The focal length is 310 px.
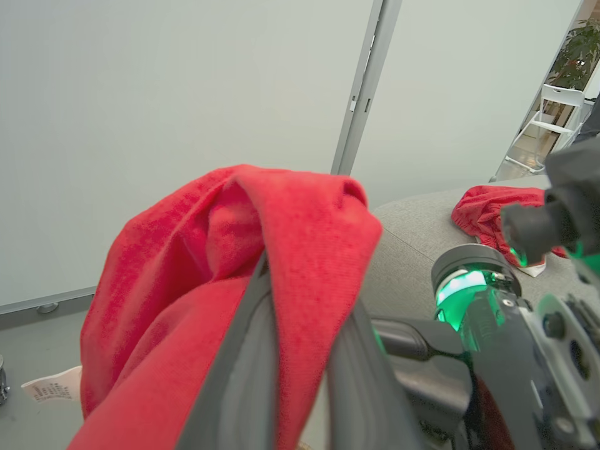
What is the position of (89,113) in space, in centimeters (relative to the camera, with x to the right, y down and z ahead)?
(-32.4, -17.2, 44.7)

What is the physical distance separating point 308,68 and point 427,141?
1.768ft

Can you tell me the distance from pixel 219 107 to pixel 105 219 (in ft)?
0.972

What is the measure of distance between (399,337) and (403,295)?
0.408 meters

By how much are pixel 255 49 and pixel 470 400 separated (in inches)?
23.45

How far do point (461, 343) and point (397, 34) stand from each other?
77.2 centimetres

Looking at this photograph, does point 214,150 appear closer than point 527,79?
Yes

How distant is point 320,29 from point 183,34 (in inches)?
10.83

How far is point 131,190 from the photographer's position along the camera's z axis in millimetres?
548

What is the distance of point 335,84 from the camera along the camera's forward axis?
2.232 feet

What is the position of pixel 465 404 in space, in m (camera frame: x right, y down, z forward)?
(0.053, 0.058, 0.098)

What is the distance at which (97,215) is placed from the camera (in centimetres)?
53.6

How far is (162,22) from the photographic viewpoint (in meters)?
0.436

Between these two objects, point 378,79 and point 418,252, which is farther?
point 378,79

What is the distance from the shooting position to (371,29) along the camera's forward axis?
2.156 ft

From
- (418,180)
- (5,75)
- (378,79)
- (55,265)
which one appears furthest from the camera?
(418,180)

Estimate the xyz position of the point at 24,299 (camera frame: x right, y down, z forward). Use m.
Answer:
(-0.509, 0.138, 0.536)

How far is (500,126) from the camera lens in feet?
3.845

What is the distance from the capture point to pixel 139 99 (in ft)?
1.563

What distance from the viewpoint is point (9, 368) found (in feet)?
1.665

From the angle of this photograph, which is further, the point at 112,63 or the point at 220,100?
the point at 220,100

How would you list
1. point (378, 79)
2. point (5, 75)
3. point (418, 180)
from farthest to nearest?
point (418, 180) > point (378, 79) > point (5, 75)

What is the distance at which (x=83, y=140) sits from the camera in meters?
0.462
